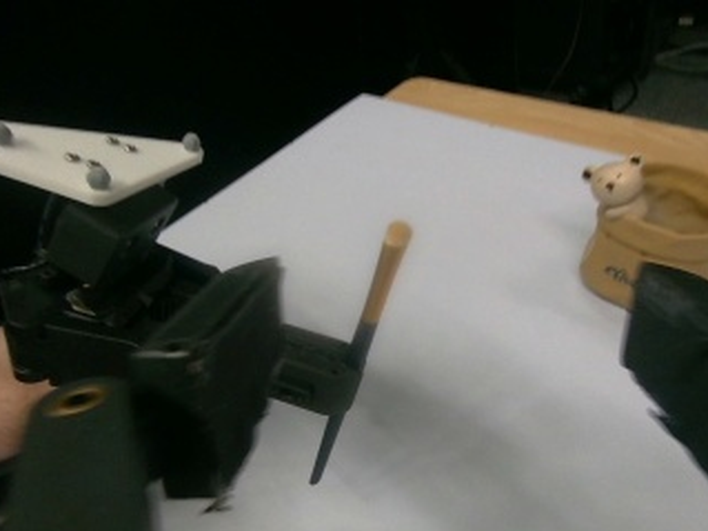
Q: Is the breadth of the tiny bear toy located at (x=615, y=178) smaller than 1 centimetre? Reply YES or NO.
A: NO.
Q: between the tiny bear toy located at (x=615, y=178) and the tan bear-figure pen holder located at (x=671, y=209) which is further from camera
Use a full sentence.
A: In terms of distance to the camera, between the tiny bear toy located at (x=615, y=178) and the tan bear-figure pen holder located at (x=671, y=209) the larger belongs to the tan bear-figure pen holder.
